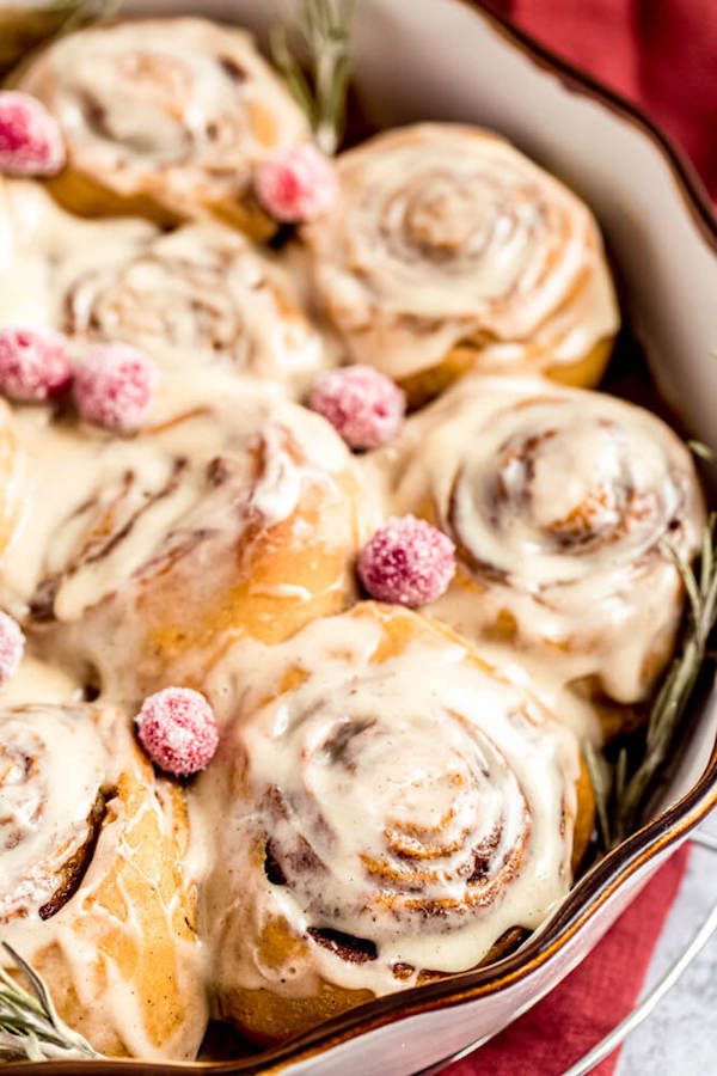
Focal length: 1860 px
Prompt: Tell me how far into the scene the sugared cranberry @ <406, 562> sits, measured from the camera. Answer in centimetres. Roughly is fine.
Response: 35 centimetres

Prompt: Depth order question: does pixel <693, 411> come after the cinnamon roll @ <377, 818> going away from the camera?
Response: yes

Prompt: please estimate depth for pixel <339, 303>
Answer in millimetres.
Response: 398 millimetres

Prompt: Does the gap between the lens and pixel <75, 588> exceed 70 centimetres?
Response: no

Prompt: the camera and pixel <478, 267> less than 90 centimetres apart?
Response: yes

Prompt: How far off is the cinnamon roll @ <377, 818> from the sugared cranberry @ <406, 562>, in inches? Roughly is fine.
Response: 2 inches

